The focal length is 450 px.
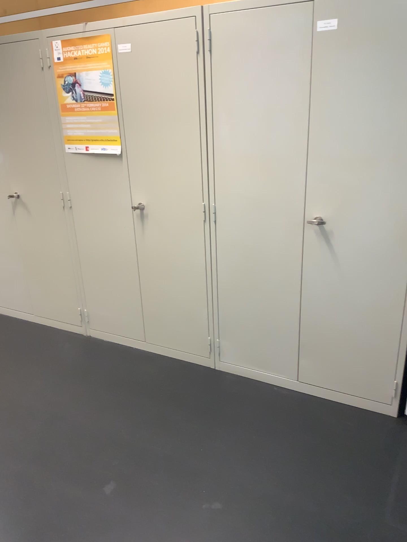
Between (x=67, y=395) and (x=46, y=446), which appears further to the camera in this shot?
(x=67, y=395)

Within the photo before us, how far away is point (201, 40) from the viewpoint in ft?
6.80

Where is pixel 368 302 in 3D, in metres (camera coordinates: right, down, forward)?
(0.77, 0.18, 2.10)

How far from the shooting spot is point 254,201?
2213 millimetres

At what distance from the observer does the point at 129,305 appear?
2.85 m

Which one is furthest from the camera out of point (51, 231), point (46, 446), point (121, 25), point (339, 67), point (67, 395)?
point (51, 231)

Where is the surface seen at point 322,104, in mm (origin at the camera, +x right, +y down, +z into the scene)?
(506, -684, 1913)

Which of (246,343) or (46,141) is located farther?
(46,141)

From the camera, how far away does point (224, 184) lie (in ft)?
7.41

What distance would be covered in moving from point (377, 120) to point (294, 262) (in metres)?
0.74

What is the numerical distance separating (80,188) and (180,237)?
73 centimetres

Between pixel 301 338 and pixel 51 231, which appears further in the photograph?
pixel 51 231

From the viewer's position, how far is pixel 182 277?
258cm

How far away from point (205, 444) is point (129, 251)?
1190mm

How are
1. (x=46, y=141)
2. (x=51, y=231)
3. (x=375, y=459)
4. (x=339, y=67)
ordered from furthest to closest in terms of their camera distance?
(x=51, y=231)
(x=46, y=141)
(x=375, y=459)
(x=339, y=67)

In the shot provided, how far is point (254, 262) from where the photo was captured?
7.62 ft

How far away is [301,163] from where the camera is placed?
2.04m

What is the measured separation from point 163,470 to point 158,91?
1785 mm

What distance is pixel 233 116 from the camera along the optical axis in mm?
2121

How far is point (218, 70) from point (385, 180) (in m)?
0.90

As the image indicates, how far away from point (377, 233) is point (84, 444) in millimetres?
1642

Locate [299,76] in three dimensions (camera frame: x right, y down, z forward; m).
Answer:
(0.41, -0.80, 1.92)

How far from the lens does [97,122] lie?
250 centimetres
